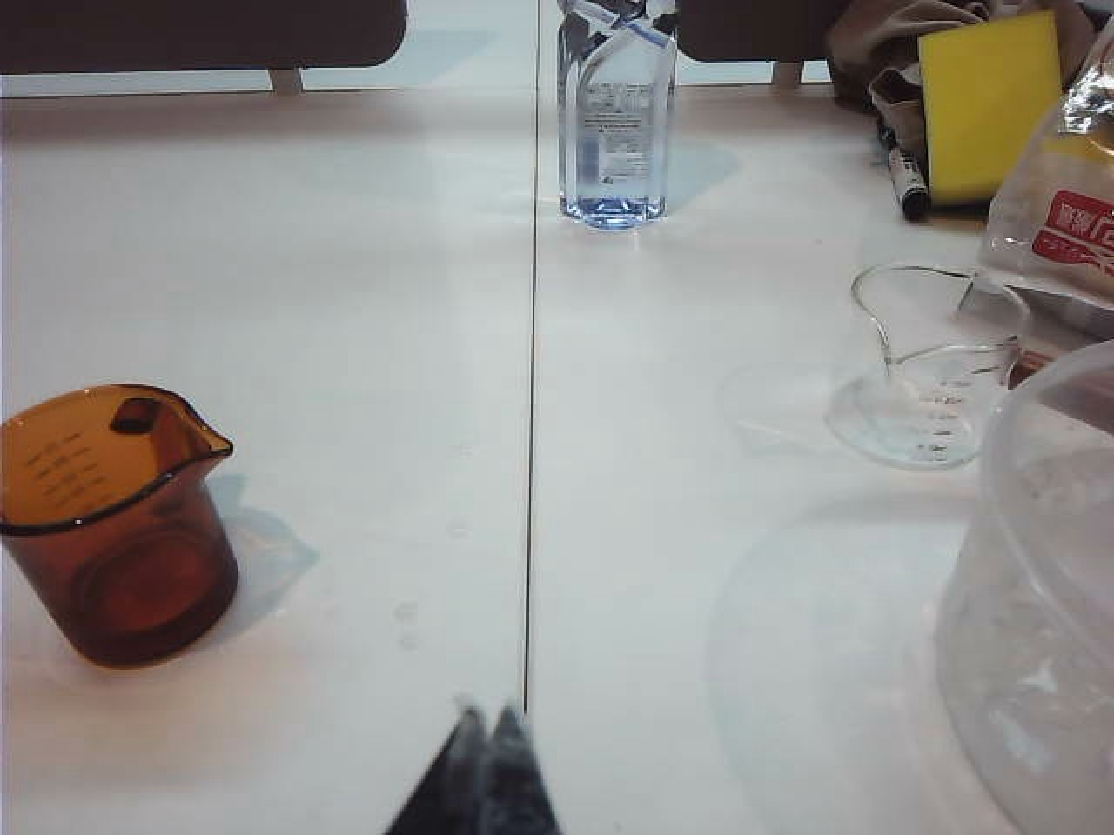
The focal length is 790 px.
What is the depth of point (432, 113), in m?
0.60
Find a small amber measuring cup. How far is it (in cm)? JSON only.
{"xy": [110, 524], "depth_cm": 19.4}
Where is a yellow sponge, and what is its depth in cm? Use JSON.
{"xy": [984, 96], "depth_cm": 43.6}
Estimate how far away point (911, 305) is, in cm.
38.0
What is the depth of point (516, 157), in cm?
53.2
